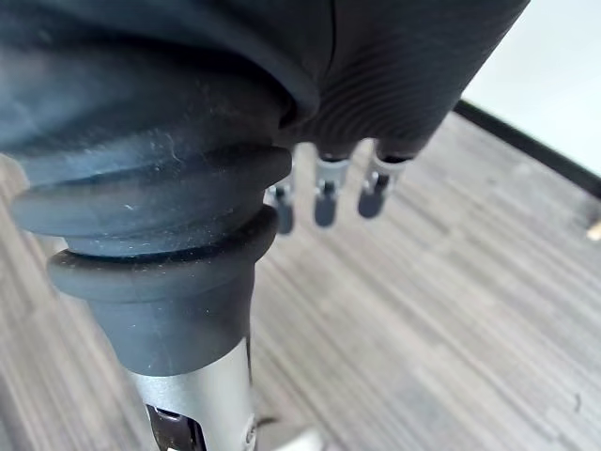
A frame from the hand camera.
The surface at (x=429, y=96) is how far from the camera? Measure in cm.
It's 8.0 cm away.
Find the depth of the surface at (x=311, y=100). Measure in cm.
Roughly 6.4 cm.
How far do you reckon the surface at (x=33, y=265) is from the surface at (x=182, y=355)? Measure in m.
Estimated: 0.723 m.
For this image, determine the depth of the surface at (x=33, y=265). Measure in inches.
22.8 in or so.
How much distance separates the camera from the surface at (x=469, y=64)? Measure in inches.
The surface at (x=469, y=64) sits about 2.8 in away.
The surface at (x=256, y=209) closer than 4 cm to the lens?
no
